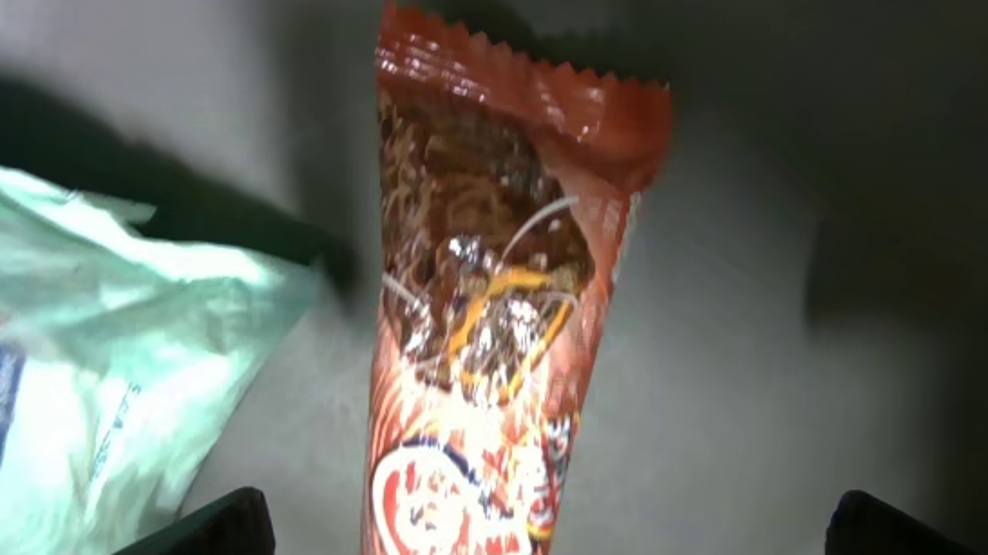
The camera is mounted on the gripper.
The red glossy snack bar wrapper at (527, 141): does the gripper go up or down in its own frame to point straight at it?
Move up.
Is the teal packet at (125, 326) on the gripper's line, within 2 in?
No.
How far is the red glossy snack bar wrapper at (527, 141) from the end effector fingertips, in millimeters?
Roughly 60 mm.
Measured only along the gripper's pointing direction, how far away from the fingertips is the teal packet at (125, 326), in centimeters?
1.7 cm from the fingertips.
